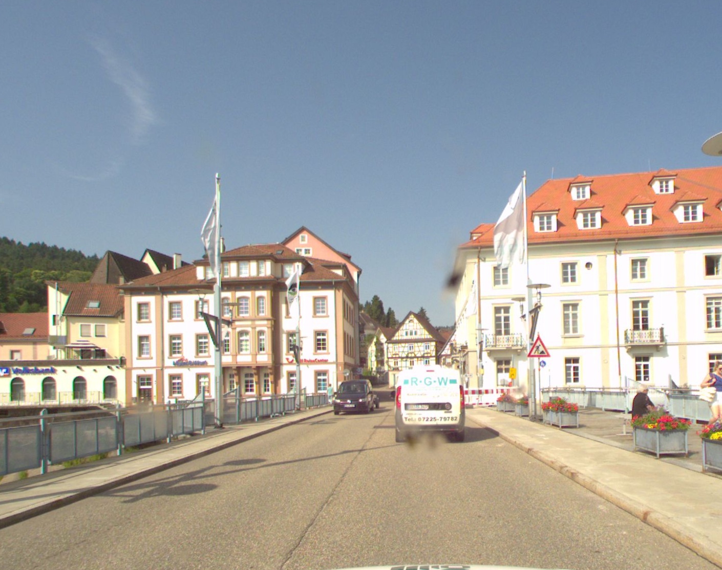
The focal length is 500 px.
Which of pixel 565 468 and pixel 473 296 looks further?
pixel 473 296

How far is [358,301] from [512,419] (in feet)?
124

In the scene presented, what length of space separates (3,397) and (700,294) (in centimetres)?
5538

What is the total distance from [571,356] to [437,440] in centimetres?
2261

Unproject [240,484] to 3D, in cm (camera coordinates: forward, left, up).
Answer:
(741, 180, -298)

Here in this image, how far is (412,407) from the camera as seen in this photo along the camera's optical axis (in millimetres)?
11816

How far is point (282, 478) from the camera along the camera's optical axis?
7682 millimetres

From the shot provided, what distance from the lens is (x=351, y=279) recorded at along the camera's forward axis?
53834mm

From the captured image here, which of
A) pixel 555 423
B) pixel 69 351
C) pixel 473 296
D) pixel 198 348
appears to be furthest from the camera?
pixel 69 351

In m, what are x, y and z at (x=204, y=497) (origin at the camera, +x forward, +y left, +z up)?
(6.62, 2.10, -2.83)

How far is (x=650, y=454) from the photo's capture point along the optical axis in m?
7.85

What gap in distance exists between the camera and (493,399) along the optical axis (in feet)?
87.0

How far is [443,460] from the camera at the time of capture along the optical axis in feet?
29.1

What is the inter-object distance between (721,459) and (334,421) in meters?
15.5

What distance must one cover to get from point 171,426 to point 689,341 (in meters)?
30.4

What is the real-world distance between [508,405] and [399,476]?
1518 cm

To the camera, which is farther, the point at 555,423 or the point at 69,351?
the point at 69,351

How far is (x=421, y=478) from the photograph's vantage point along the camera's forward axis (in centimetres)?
713

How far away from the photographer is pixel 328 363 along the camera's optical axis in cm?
4350

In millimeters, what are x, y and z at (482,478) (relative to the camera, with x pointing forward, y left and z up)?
(7054, -1845, -2877)

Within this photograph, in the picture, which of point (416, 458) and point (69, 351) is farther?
point (69, 351)

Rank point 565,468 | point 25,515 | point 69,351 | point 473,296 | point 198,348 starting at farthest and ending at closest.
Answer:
point 69,351
point 198,348
point 473,296
point 565,468
point 25,515

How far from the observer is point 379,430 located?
15.0 metres
